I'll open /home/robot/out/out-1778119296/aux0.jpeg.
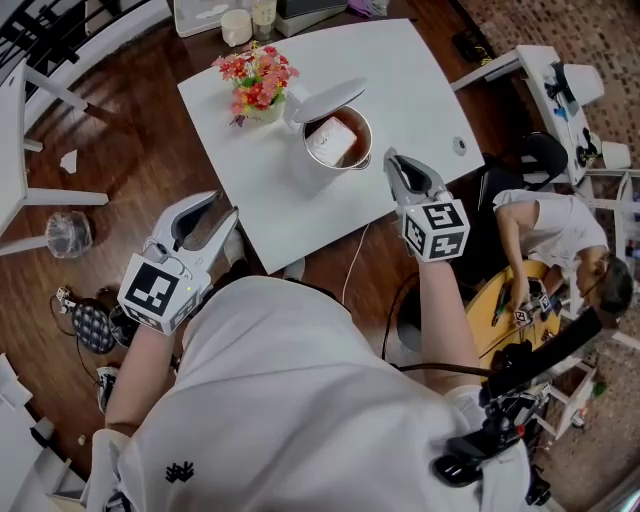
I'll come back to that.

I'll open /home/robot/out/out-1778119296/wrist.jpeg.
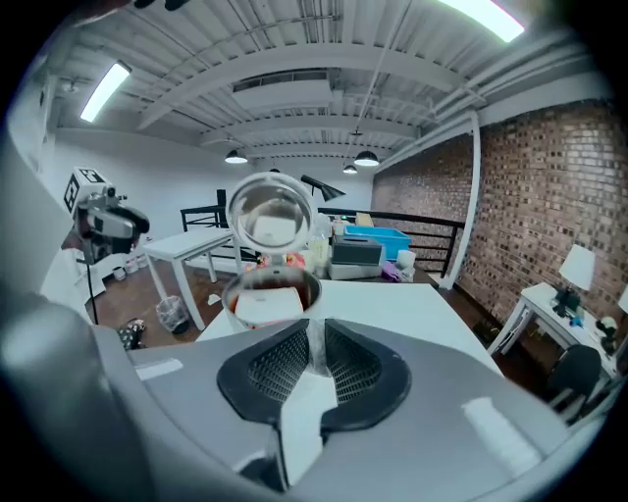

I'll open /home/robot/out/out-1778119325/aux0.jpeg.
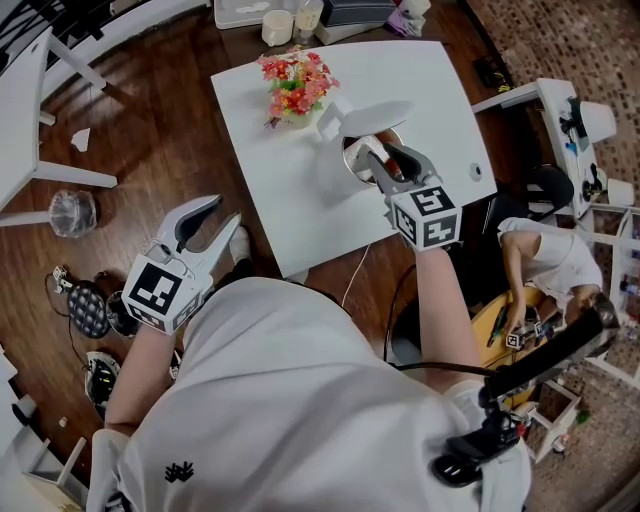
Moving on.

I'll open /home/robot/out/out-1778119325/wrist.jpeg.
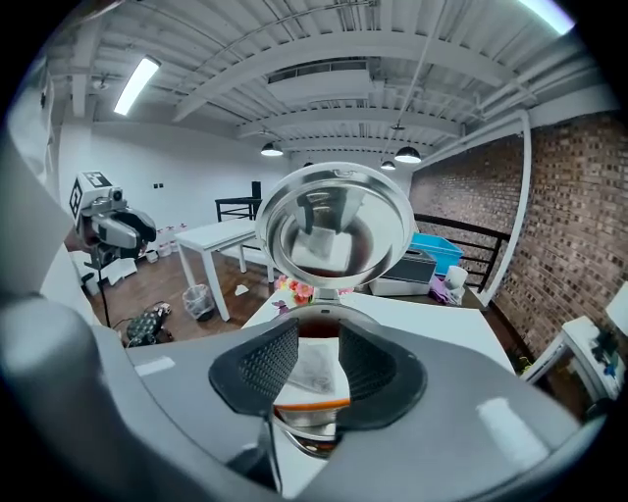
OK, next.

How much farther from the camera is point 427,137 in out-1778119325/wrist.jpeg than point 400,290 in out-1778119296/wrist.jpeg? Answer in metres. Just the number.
2.42
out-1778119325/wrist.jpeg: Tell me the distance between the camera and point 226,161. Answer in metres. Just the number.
3.46
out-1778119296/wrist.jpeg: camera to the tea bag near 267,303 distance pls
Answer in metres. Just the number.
0.19
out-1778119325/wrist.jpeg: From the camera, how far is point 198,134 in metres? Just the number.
2.46
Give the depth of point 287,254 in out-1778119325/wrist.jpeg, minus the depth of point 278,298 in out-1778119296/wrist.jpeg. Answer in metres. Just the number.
-0.08
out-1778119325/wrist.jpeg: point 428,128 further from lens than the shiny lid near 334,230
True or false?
true
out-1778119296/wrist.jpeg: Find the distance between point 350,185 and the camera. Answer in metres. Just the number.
5.30
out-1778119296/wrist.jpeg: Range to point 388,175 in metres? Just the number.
4.60
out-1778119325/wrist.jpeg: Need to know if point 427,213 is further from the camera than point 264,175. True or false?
false
